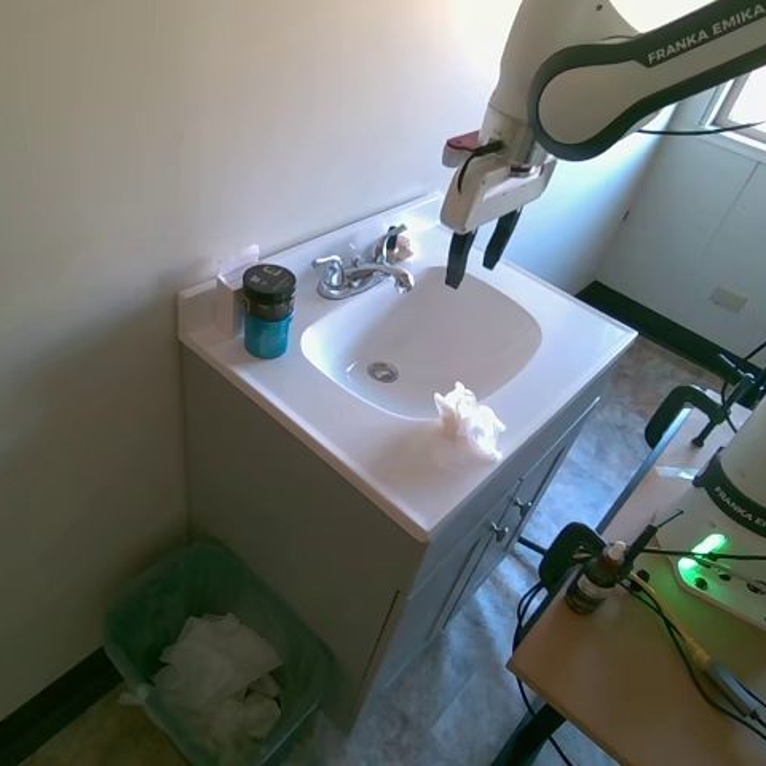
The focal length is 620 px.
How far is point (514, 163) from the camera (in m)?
0.707
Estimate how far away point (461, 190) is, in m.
0.699
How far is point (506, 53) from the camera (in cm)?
66.3
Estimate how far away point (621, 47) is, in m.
0.531
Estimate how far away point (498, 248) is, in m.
0.854
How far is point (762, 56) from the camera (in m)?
0.486
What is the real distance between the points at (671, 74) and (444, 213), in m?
0.263
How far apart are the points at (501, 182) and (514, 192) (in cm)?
4.1
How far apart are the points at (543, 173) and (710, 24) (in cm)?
31.0
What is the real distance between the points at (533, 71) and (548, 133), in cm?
10.8
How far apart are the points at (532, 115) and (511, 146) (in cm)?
9.6
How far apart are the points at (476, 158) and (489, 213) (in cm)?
8.3
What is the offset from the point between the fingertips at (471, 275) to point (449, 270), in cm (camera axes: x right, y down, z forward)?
-3.8, 0.1, -4.2
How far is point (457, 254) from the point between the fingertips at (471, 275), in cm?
7.6
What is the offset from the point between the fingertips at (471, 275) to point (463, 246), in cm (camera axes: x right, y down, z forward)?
-2.8, -2.1, -8.2
